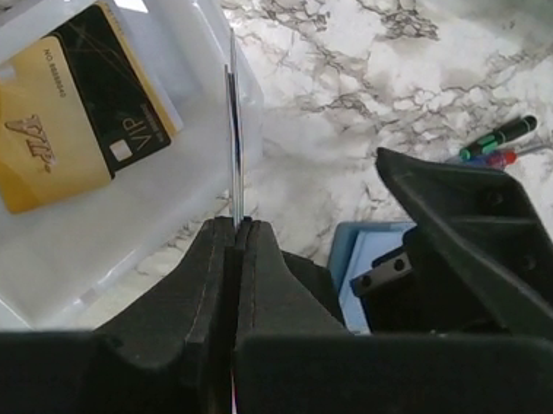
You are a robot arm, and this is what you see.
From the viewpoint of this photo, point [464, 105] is 51.1 cm away.
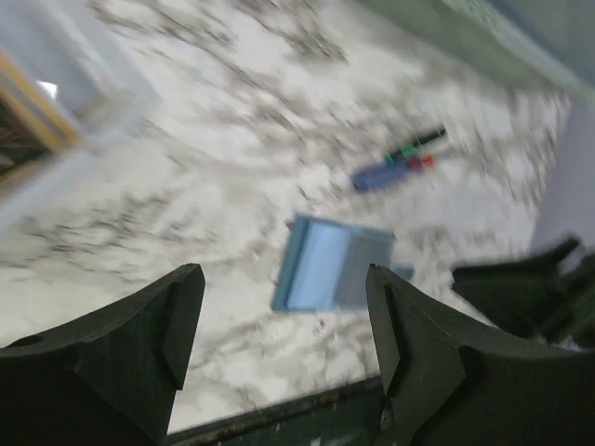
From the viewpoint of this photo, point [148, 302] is 10.0 cm away.
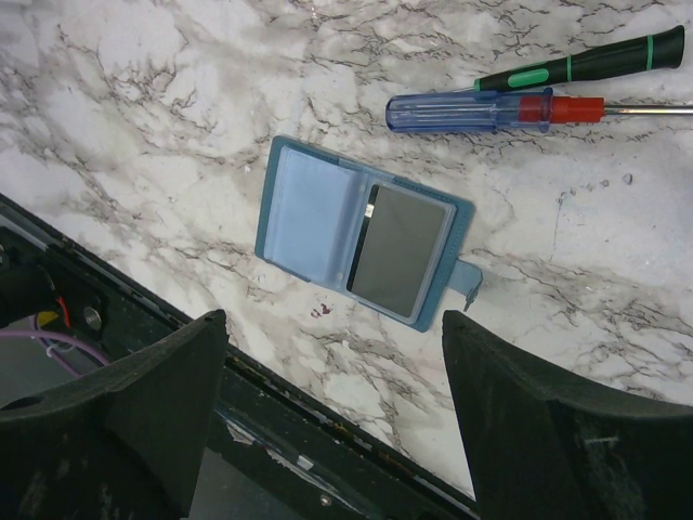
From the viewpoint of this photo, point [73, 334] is 54.6 cm away.
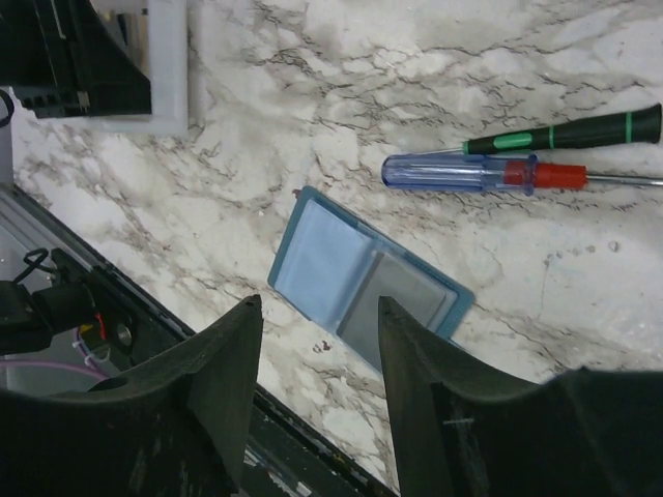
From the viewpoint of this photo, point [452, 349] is 9.2 cm away.
